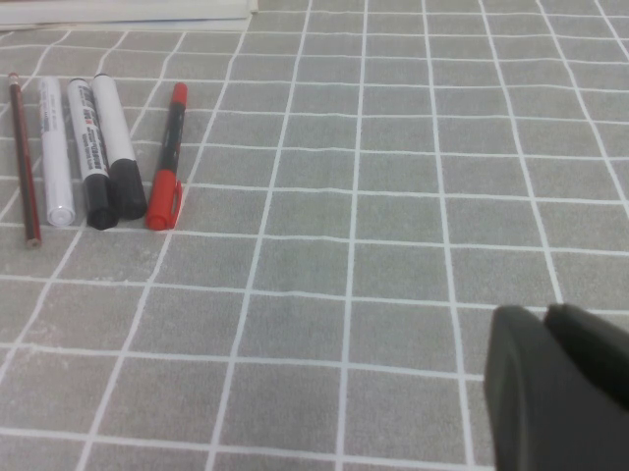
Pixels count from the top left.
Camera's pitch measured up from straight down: 46 deg
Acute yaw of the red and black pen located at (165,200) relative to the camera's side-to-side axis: 87 deg
